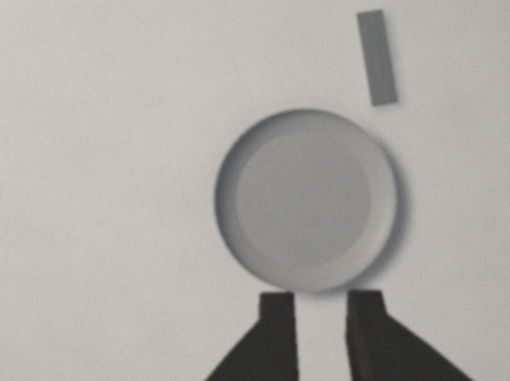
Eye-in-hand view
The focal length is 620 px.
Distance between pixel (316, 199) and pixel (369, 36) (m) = 0.126
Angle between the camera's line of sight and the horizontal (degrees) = 88
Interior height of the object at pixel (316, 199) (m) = 0.009
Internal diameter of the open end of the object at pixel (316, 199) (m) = 0.130
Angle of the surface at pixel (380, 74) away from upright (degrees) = 90
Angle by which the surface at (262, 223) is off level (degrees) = 0
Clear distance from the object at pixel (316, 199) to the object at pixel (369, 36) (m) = 0.020
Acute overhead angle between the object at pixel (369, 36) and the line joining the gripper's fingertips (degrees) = 82
